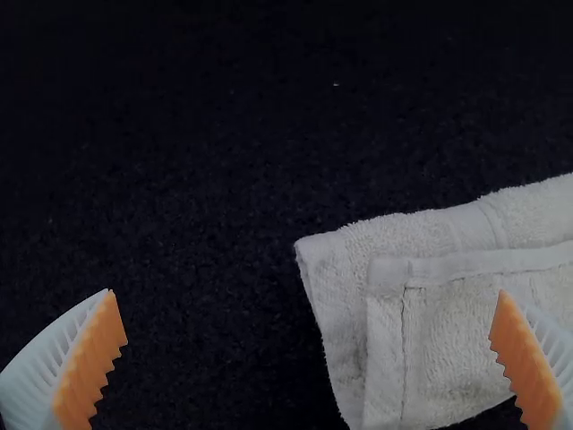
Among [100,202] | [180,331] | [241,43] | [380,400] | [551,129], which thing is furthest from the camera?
[241,43]

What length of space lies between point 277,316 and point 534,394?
134 mm

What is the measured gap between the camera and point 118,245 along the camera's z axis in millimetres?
225

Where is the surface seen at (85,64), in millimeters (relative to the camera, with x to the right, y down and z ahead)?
(-150, -106, 278)

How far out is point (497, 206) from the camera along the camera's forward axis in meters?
0.203

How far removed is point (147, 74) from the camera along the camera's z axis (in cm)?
27.1

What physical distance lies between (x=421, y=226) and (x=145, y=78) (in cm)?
18.5

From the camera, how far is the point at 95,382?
4.07 inches

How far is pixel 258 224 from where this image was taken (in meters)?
0.230

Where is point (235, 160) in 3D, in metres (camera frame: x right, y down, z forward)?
(-0.039, -0.032, 0.245)

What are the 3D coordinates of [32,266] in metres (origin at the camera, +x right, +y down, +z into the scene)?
(-0.148, 0.023, 0.220)

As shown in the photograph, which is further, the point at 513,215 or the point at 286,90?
the point at 286,90

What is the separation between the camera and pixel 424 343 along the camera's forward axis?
0.535 ft

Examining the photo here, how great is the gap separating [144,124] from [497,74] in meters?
0.211

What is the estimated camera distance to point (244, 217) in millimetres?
231

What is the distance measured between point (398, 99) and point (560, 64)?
0.130m

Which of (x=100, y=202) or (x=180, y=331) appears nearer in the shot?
(x=180, y=331)

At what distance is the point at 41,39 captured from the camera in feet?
0.964

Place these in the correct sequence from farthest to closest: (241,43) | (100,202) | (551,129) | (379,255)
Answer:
(241,43) > (551,129) > (100,202) > (379,255)

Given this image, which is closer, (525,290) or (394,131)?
(525,290)

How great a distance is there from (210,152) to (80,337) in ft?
0.518

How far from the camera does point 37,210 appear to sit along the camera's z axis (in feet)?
0.766

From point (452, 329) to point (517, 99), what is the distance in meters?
0.165
